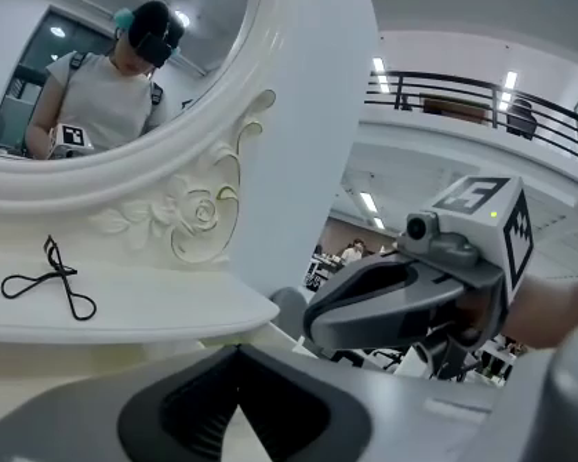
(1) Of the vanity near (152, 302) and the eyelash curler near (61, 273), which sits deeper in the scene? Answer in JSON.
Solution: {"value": "vanity"}
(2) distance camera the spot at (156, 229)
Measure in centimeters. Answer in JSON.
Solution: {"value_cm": 23.3}
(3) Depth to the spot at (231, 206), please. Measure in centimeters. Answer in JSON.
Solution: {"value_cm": 32.3}
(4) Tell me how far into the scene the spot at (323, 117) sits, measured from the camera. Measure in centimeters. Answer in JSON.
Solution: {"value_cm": 53.6}
